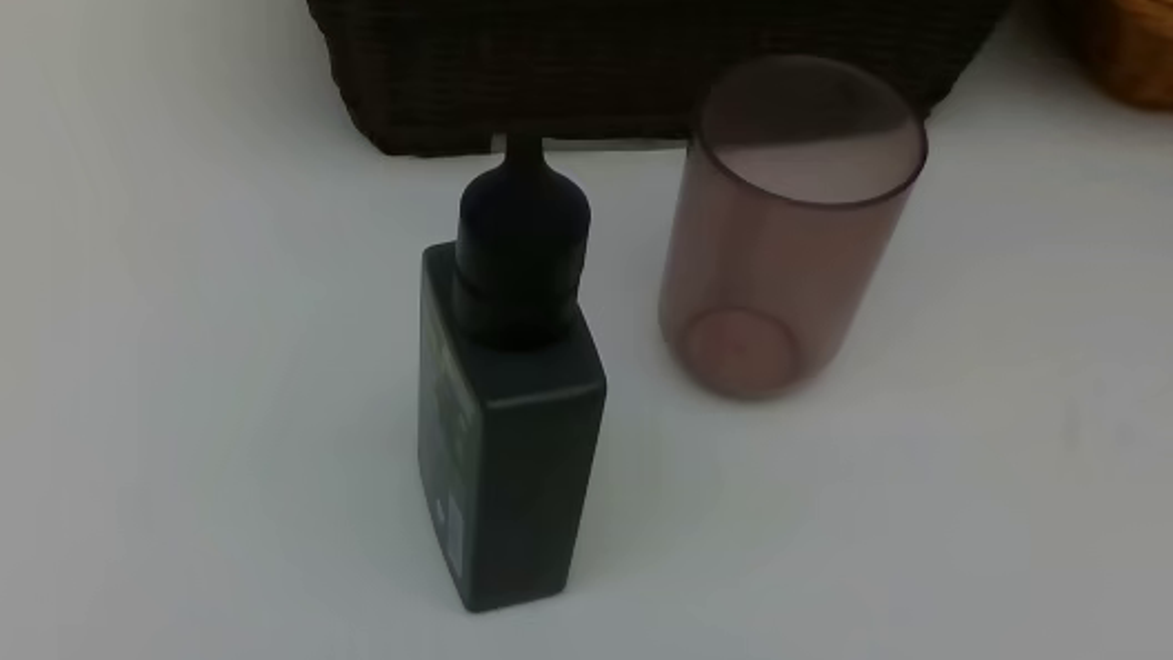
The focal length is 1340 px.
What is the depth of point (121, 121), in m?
0.536
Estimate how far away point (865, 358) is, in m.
0.482
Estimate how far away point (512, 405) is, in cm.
33.3
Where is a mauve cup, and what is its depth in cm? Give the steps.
Location: (805, 161)
Edge pixels: (699, 382), (844, 64)
Span in pixels = sqrt((844 - 699)^2 + (382 - 64)^2) = 349 px
True span ≈ 11.1 cm
Depth = focal length * true span / span in pixels = 1340 * 11.1 / 349 = 42.6 cm
